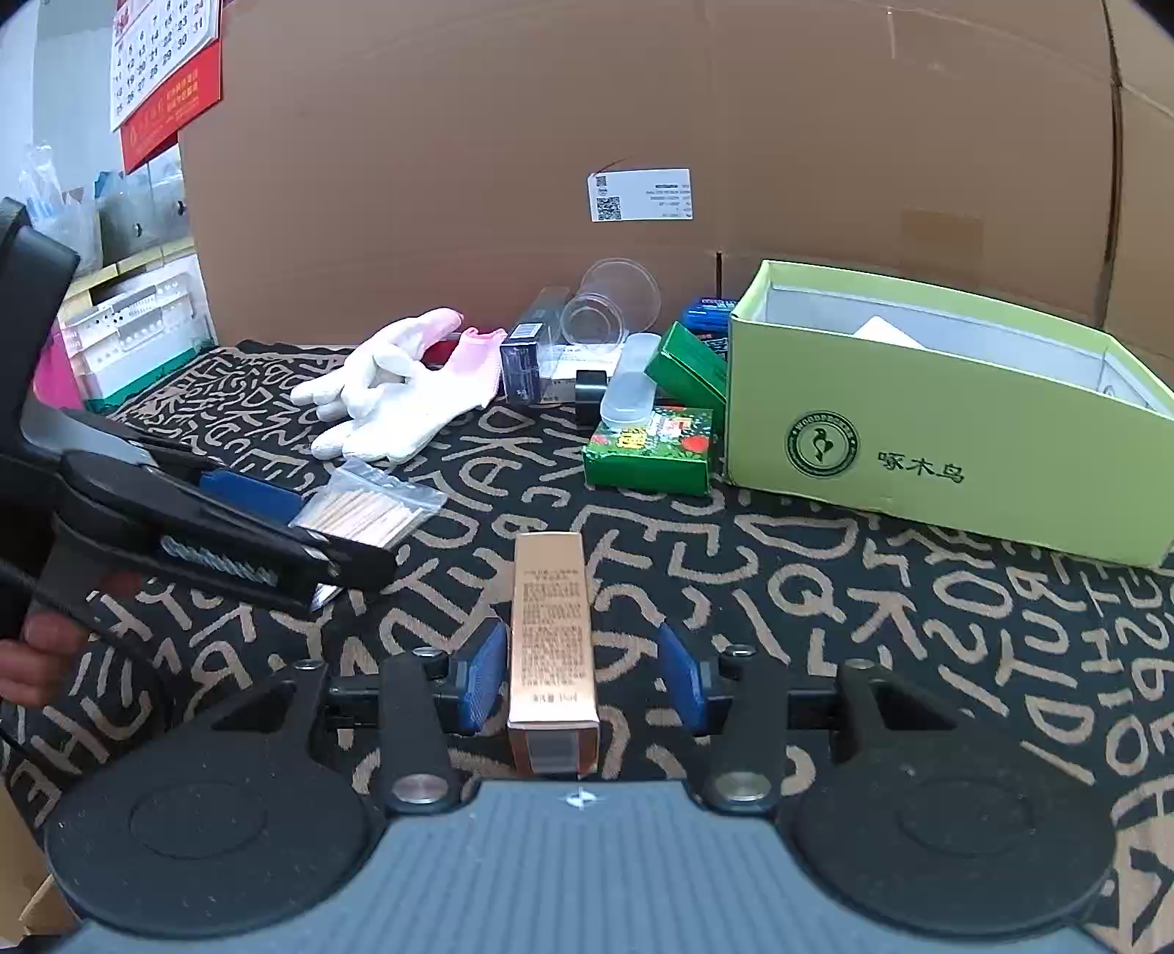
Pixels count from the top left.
closer to camera: the white label @ (637, 194) or the light-green box @ (1025, 428)?
the light-green box
How far do you reckon the long copper-brown box @ (552, 723) is from the green packet @ (662, 455)? Measure in mm.
166 millimeters
What's the real length of the green packet @ (662, 455), longest dimension? Measure in mm.
61 millimeters
What's the length of the vector from the white label @ (637, 194) to the light-green box @ (1025, 428)? Measure in mm.
316 millimeters
